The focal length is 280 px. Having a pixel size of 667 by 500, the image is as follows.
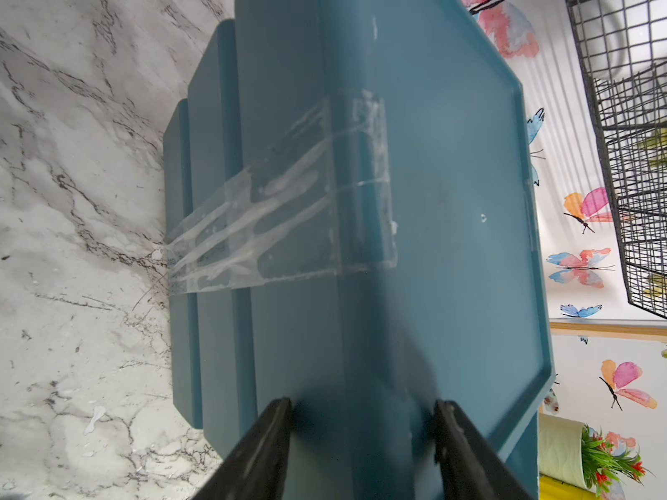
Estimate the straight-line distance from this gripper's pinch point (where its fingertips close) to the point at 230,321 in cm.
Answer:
7.0

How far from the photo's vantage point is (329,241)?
0.248ft

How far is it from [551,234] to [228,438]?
678 mm

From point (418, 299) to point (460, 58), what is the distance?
4.74 inches

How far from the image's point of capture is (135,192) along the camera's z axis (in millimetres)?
238

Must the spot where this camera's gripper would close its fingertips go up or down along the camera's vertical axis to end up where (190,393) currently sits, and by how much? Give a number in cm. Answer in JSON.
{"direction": "down", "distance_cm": 3.3}

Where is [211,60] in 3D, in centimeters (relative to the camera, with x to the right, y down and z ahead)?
(-5.6, -8.4, 14.0)

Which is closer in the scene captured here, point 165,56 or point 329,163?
point 329,163

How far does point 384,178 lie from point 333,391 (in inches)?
2.20

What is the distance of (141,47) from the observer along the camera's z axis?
0.254m

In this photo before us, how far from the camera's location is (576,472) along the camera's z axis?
17.56 inches

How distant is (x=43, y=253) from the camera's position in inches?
8.02

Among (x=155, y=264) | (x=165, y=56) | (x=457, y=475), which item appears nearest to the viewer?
(x=457, y=475)

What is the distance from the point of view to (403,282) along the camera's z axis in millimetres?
82

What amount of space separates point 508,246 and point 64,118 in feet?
1.006

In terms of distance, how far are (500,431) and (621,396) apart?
32.77 inches

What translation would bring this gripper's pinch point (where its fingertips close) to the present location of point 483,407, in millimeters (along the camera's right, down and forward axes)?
(52, 9, 15)

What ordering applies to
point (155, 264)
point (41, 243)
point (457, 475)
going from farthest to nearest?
point (155, 264)
point (41, 243)
point (457, 475)

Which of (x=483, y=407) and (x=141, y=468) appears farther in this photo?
(x=141, y=468)

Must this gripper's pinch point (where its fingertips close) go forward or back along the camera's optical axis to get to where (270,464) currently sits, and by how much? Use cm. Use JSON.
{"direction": "back", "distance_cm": 1.9}

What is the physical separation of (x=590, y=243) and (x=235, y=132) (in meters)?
0.709

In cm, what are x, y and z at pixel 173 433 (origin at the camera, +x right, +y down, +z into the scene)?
(-12.5, 13.6, 23.3)

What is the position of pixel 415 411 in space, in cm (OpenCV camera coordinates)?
(2.4, 4.3, 7.8)

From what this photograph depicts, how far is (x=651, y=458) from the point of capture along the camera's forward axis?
20.51 inches

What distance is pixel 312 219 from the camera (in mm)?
82

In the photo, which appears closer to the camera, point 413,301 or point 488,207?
point 413,301

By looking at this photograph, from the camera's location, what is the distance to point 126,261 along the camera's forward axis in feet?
0.753
